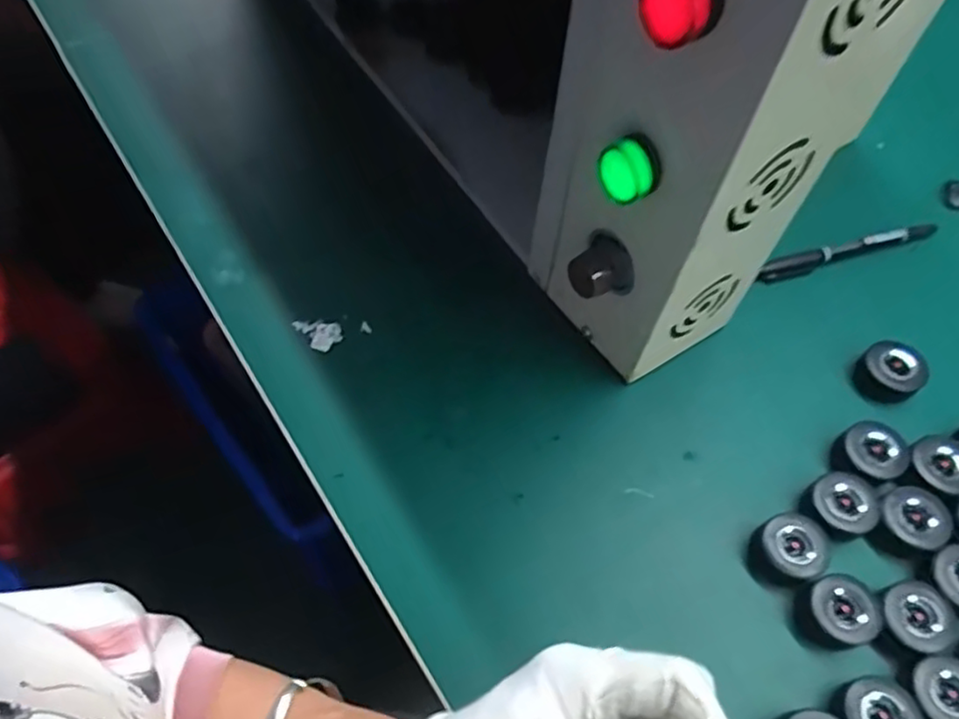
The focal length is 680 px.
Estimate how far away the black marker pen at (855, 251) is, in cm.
47.6
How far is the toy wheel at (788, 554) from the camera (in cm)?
38.1
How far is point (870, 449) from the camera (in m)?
0.396
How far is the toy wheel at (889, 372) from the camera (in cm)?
42.8
